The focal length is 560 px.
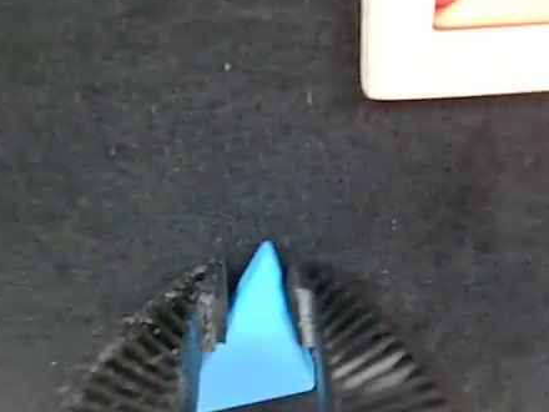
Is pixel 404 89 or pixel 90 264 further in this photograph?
pixel 90 264

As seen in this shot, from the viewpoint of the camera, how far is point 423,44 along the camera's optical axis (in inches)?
3.56

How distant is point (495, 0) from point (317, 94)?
0.032 meters

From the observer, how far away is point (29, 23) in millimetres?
99

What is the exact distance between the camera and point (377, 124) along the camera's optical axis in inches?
3.96

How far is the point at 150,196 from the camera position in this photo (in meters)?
0.112

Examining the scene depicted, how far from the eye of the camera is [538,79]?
0.092 m

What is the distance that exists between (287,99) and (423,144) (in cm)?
2.6

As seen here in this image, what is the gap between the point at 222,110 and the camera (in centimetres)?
10.2

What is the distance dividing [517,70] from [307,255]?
0.052m

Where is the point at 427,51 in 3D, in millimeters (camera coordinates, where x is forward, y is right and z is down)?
(91, 25, -25)

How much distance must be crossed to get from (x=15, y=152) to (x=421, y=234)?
8.0 cm

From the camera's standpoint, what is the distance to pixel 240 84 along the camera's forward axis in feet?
0.328

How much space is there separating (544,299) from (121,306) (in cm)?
9.1

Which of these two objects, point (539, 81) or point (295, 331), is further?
point (295, 331)

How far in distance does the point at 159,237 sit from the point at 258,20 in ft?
0.158

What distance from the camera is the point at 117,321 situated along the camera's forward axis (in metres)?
0.129

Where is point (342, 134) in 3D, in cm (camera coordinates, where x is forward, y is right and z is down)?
(10.2, 1.2, -1.3)

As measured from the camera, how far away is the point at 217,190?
0.360 feet

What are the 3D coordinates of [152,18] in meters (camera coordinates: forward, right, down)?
(0.097, -0.020, -0.032)

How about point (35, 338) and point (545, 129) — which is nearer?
point (545, 129)
